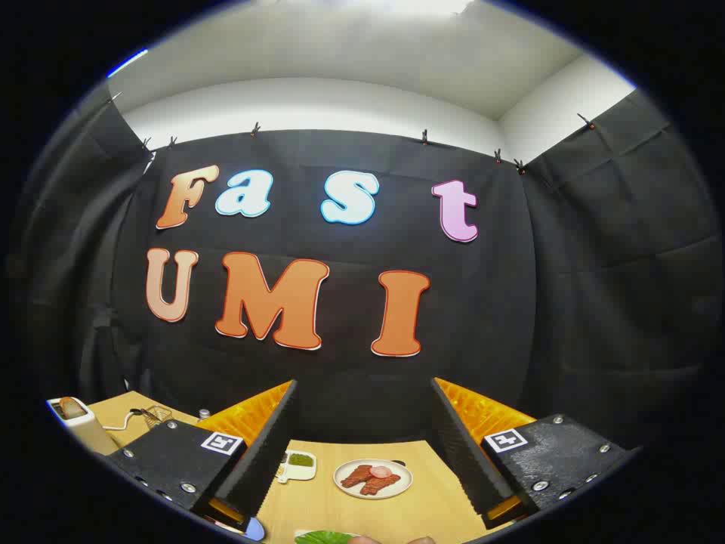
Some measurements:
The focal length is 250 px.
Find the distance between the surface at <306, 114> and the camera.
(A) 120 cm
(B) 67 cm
(A) 120 cm
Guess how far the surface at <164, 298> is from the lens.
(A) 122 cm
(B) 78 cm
(B) 78 cm
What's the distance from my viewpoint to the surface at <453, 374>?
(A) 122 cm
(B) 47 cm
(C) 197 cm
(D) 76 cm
(D) 76 cm
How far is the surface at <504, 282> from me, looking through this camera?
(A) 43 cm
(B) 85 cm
(B) 85 cm
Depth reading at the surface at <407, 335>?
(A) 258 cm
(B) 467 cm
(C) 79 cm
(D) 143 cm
(C) 79 cm
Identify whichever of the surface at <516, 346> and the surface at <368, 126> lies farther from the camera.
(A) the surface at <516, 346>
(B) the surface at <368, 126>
(B) the surface at <368, 126>
